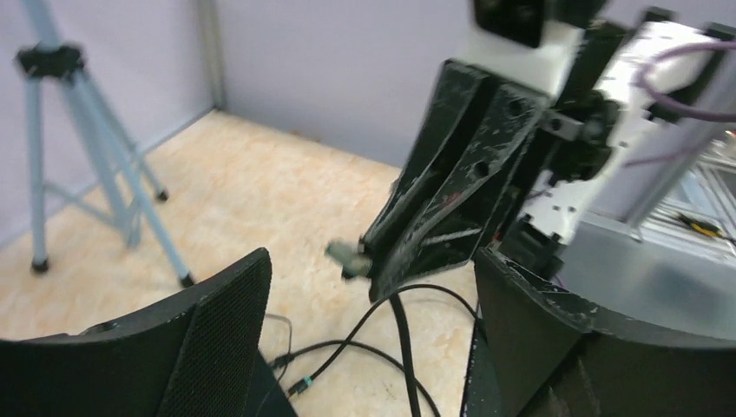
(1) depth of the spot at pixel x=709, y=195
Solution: 932mm.
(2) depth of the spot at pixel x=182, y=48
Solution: 816mm.
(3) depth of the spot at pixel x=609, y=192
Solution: 792mm.
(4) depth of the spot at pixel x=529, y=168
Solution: 204mm.
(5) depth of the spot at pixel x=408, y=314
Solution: 575mm.
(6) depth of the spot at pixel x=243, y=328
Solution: 113mm.
